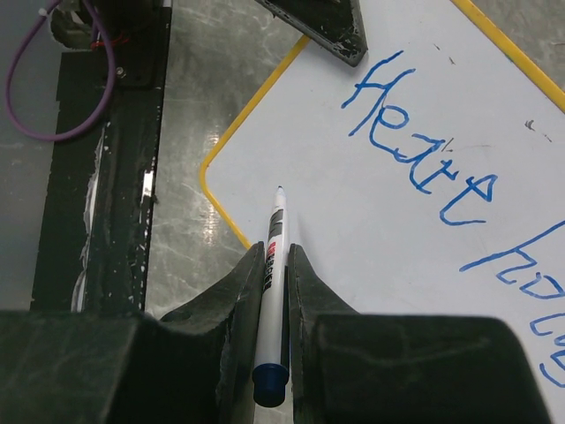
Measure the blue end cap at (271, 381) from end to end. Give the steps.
Real size ≈ 1.1 cm
Endpoints: (271, 364), (271, 407)
Size in the image = 407 − 364 = 43 px
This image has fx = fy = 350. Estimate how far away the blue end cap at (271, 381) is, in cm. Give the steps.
Depth = focal length × real size ÷ size in the image = 350 × 1.1 ÷ 43 = 9.0 cm
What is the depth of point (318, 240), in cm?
26.0
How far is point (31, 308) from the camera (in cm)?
35.9
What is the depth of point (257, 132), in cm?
25.6
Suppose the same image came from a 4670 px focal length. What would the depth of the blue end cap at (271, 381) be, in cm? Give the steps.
Depth = focal length × real size ÷ size in the image = 4670 × 1.1 ÷ 43 = 119.5 cm
